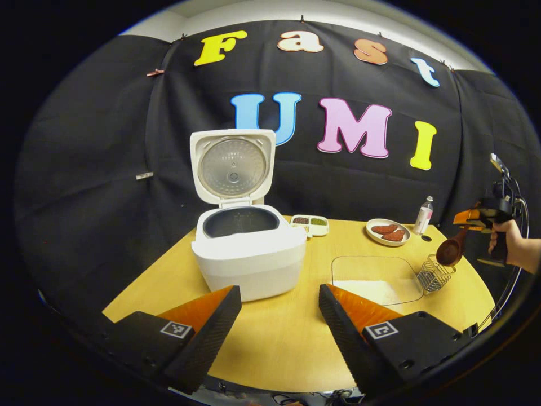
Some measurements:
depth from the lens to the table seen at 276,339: 259 mm
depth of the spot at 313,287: 402 mm
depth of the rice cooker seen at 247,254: 295 mm
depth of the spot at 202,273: 321 mm
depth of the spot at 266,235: 330 mm
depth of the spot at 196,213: 932 mm
